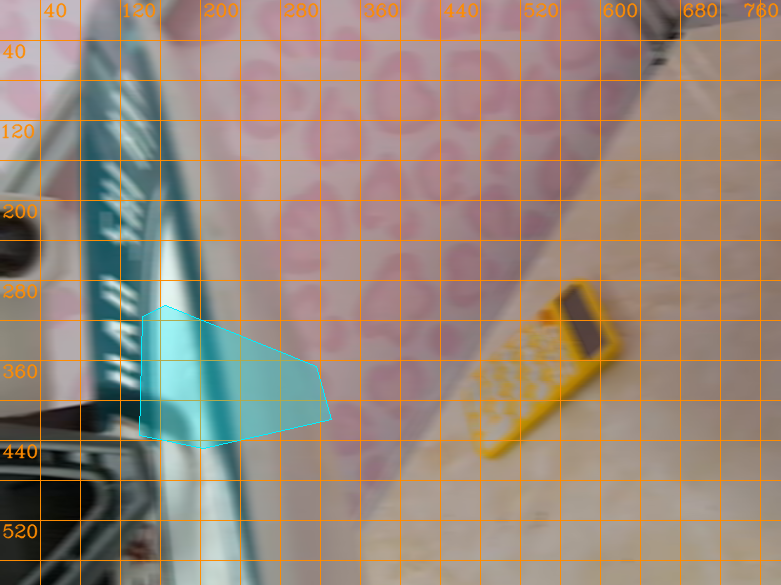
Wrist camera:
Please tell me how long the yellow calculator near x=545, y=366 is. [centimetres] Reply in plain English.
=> Around 14cm, longest side.
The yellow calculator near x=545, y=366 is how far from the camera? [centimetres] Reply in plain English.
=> Its depth is about 55cm.
